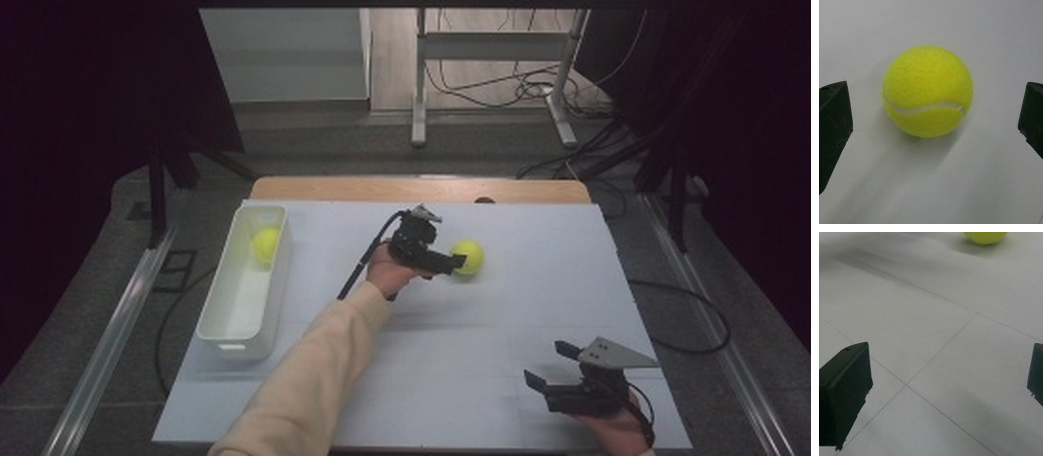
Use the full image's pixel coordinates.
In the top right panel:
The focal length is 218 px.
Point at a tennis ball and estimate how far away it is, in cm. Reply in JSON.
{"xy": [927, 91], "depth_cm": 13.0}
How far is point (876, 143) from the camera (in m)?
0.17
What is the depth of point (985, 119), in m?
0.20
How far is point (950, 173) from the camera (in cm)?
16.8
